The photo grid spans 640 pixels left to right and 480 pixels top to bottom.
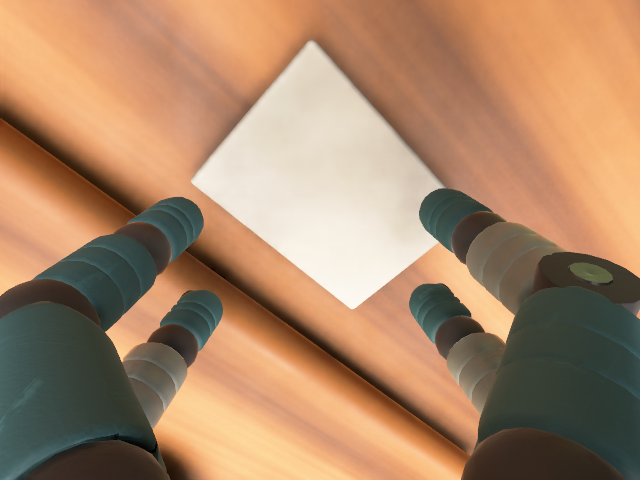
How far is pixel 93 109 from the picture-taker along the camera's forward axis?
5.30 inches

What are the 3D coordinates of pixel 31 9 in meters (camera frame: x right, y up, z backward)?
(-0.094, 0.075, -0.119)

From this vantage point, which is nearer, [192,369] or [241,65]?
[241,65]

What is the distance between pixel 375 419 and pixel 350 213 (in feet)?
0.37

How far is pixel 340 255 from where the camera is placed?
0.16 m

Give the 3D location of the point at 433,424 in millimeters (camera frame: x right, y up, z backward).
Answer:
(71, -116, -230)

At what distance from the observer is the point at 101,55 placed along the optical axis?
0.414ft

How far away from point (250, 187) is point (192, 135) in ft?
0.10

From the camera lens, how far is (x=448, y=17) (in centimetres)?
12.4

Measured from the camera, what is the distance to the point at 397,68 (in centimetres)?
13.1

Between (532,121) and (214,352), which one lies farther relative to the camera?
(214,352)

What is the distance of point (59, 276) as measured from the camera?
0.07 meters

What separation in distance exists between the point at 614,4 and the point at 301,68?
10.8cm

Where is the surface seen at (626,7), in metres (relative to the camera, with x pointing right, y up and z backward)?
(0.105, 0.079, -0.124)

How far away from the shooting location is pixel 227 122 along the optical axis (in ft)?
0.45

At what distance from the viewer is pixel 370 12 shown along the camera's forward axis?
12.3cm

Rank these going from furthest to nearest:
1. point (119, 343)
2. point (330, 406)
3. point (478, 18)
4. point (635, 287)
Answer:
point (330, 406) > point (119, 343) > point (478, 18) > point (635, 287)

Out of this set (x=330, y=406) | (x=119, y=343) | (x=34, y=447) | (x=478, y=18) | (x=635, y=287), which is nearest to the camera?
(x=34, y=447)

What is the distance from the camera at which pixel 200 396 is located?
17.5 cm

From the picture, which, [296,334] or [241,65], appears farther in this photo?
[296,334]

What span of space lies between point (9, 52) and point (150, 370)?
11.9 centimetres

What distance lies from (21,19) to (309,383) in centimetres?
17.8

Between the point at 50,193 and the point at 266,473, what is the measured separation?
181 millimetres
